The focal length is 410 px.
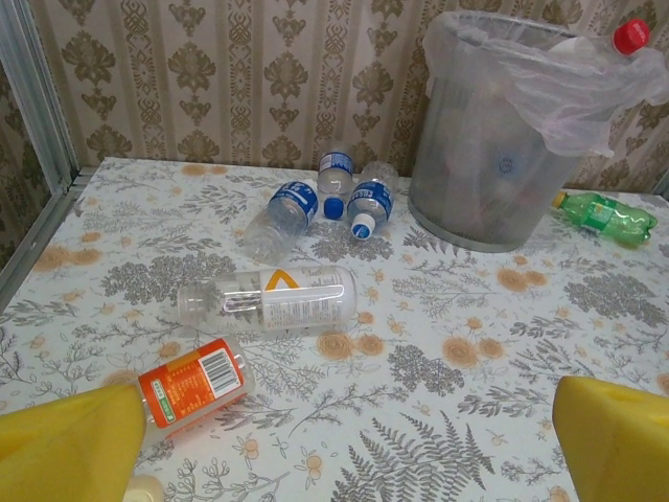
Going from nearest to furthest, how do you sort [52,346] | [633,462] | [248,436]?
[633,462] → [248,436] → [52,346]

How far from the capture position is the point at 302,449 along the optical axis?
36.5 centimetres

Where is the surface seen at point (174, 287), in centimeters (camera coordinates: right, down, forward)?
(-19.7, 4.2, 48.7)

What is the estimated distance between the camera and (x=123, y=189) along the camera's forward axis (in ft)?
2.03

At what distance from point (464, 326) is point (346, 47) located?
17.60 inches

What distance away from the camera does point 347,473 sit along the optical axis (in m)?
0.35

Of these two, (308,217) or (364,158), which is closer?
(308,217)

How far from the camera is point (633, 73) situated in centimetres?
44.2

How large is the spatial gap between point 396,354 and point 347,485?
0.15m

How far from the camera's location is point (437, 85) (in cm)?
54.5

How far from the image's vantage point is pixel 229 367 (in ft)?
1.15

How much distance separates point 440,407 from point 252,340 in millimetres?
211

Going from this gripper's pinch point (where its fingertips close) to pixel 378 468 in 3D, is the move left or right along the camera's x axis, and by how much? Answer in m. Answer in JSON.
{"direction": "right", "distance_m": 0.035}

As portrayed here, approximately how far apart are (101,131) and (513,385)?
70.1cm

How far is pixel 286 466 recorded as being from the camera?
352 mm

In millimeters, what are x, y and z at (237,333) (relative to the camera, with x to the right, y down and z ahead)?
(-111, 90, 449)

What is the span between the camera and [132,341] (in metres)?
0.42

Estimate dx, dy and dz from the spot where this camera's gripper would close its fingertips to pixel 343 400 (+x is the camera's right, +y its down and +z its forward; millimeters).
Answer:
(4, 114, 314)

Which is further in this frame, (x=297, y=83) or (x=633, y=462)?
(x=297, y=83)

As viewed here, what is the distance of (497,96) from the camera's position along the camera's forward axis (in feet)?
1.53

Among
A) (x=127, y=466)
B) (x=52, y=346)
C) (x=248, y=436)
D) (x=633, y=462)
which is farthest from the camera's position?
(x=52, y=346)

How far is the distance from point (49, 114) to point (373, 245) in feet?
1.72

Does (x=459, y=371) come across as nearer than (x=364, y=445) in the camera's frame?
No

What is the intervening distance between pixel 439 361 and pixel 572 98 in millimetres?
322

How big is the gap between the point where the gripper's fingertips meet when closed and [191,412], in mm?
287

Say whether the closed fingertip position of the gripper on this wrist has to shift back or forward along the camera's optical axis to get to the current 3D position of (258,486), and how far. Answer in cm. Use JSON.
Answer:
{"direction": "forward", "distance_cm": 24.3}

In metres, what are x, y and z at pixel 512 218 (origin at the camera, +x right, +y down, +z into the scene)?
(0.252, -0.049, 0.586)
